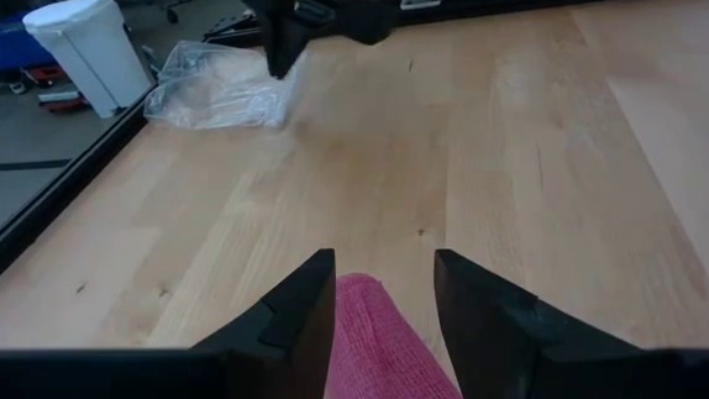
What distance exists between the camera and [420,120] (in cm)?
35.1

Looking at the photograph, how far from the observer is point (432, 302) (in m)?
0.221

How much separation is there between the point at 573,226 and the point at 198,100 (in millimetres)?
416

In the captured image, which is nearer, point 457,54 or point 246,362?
point 246,362

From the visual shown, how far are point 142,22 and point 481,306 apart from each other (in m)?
4.537

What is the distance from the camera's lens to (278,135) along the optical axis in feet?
1.253

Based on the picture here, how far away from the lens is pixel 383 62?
451 millimetres

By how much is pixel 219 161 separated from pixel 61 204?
0.487 feet

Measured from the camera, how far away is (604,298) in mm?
203

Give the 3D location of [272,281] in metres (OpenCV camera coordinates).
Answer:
(-0.052, 0.052, 0.254)

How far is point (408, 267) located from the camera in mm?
241

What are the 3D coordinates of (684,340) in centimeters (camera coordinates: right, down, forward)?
(15.0, 6.4, 18.2)

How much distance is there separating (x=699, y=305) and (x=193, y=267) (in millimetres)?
290

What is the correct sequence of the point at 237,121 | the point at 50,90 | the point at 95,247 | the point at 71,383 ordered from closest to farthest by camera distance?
the point at 71,383
the point at 95,247
the point at 237,121
the point at 50,90

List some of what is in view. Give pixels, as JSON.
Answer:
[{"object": "roll", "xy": [385, 362]}]

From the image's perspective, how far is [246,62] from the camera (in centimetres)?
52.7

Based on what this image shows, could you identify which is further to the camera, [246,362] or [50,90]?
[50,90]

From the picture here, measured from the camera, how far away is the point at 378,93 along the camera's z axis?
40.2 centimetres
